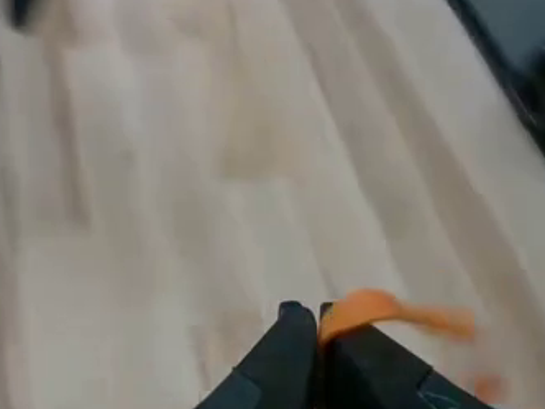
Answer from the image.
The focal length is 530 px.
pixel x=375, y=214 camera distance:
350 millimeters
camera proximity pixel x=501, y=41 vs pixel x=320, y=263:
Pixel x=320, y=263
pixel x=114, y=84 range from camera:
386 millimeters
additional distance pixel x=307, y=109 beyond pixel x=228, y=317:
83 millimeters
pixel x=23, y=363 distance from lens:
283 millimeters
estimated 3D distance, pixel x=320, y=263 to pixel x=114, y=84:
197 millimeters
